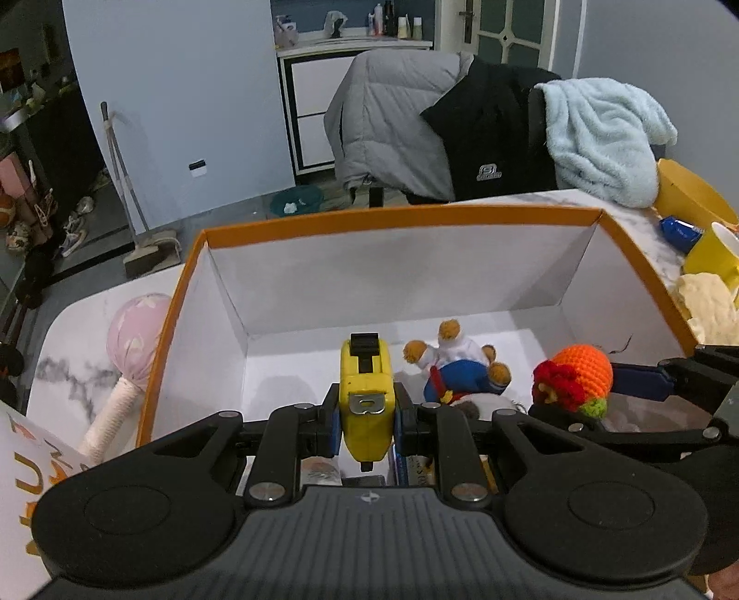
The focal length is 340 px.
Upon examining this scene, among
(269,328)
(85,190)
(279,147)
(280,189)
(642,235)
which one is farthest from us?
(85,190)

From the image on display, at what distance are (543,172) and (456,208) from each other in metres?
0.438

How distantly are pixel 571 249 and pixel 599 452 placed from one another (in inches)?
8.84

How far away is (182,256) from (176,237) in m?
0.132

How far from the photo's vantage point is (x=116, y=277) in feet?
4.764

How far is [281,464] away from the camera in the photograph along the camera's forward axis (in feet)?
0.230

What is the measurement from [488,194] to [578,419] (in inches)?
24.98

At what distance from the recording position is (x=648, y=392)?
0.446 ft

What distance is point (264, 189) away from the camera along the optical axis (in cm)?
166.7

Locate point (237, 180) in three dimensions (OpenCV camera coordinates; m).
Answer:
(-0.672, -0.653, 1.570)

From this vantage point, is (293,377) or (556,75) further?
(556,75)

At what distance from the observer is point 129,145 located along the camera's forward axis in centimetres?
116.9

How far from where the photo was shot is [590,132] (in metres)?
0.434

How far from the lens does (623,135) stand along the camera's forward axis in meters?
0.397

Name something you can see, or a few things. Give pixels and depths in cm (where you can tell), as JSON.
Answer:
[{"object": "black jacket", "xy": [494, 139], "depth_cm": 60.1}, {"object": "yellow cup", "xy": [714, 256]}, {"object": "small plush toy", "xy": [455, 365], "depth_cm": 20.8}, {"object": "open box", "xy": [402, 217], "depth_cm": 21.0}, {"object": "yellow tape measure", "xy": [366, 397], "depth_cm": 11.6}, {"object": "pale blue towel", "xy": [601, 139], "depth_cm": 42.5}]

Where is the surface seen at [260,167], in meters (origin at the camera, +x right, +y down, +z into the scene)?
(-0.549, -0.712, 1.568)

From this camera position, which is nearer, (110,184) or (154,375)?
(154,375)

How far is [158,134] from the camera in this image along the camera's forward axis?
3.971 feet
